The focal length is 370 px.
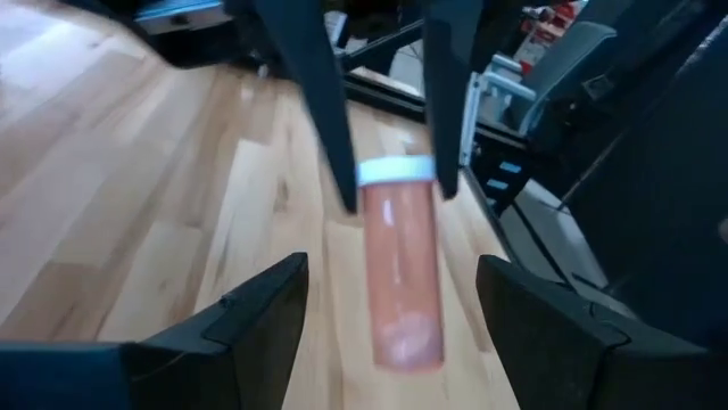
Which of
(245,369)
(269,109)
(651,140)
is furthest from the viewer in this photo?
(651,140)

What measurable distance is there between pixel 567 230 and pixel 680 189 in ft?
2.47

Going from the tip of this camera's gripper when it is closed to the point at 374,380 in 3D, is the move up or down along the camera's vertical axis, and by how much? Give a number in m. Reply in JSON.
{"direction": "down", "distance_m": 0.097}

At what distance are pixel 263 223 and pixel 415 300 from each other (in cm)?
22.9

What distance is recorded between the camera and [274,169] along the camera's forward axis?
0.38 meters

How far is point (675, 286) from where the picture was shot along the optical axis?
187.9 cm

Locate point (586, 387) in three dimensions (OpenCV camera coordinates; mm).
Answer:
(38, 31, 64)

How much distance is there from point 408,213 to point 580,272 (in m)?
2.57

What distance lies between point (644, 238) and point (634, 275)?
0.728 ft

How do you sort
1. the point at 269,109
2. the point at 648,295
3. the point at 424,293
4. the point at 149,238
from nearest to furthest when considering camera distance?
the point at 424,293 < the point at 149,238 < the point at 269,109 < the point at 648,295

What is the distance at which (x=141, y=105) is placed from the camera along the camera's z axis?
371 mm

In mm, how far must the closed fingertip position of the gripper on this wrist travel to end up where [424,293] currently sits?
10

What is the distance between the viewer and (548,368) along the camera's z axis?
74mm

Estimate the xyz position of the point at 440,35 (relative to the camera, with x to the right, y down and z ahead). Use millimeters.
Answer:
(25, -57, 122)

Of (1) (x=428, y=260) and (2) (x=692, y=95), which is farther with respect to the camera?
(2) (x=692, y=95)

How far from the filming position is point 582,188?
108.95 inches

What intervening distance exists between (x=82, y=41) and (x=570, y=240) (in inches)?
110.34

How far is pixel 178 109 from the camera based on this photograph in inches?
15.31

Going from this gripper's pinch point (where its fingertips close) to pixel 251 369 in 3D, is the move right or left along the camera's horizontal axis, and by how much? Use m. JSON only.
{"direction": "left", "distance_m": 0.030}

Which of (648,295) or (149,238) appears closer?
(149,238)

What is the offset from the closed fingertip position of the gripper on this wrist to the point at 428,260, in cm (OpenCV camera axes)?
(0.9, -0.3, 0.3)

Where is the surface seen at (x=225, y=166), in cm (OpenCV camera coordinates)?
(-13.4, -3.9, 35.1)

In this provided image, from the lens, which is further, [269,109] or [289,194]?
[269,109]

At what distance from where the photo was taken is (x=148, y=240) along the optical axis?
258 millimetres

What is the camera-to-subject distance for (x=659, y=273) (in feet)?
6.52

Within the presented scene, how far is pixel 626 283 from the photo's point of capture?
7.126ft

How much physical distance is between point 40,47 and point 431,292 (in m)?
0.48
